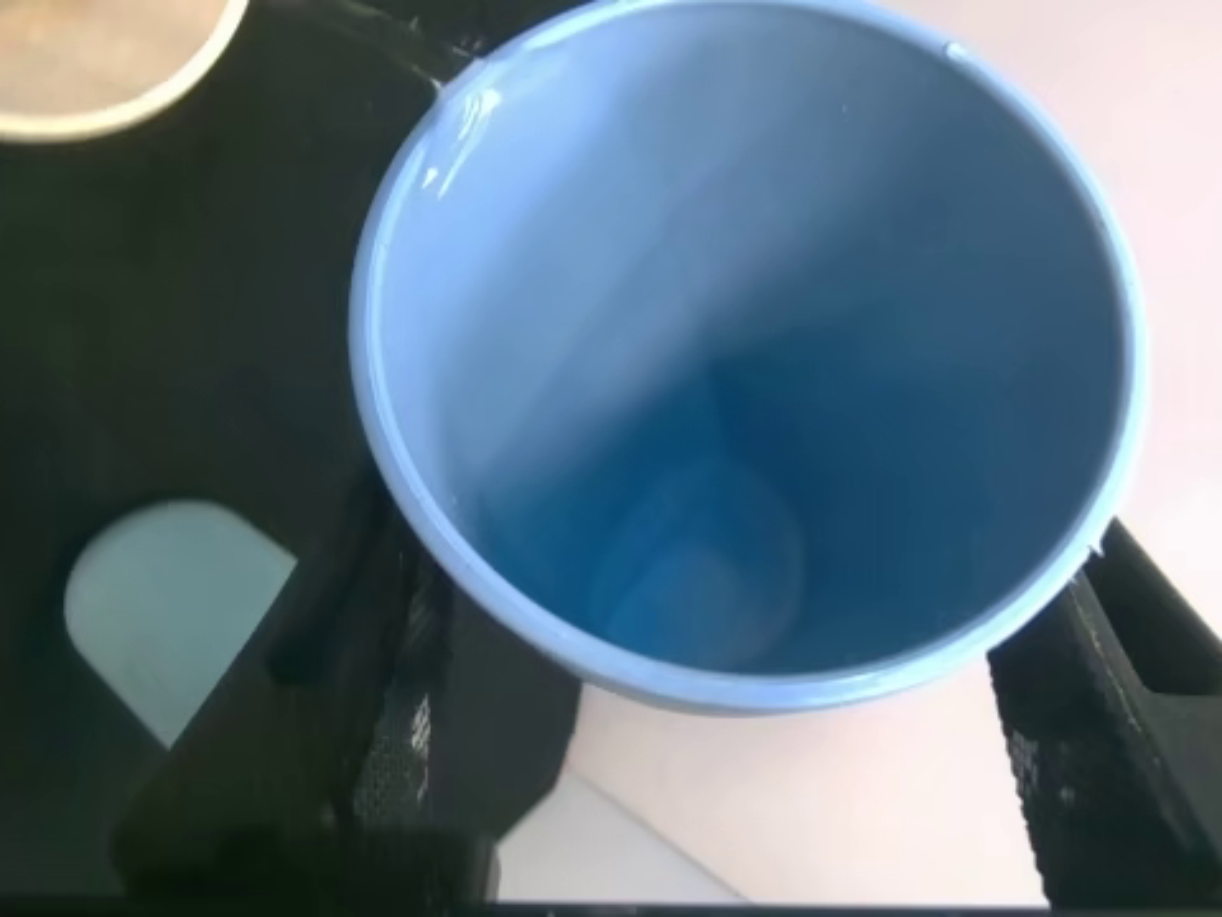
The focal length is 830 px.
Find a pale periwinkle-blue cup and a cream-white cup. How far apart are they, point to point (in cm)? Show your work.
Pale periwinkle-blue cup: at (749, 332), depth ≈ 13.3 cm
Cream-white cup: at (31, 59), depth ≈ 14.6 cm
Difference in the image plane ≈ 13.7 cm
Depth difference = 14.6 - 13.3 = 1.3 cm
Distance = √(difference in the image plane² + depth difference²) = √(13.7² + 1.3²) = 13.8 cm
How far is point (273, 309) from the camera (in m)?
0.296
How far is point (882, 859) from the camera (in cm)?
63.6
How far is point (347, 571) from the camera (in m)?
0.084
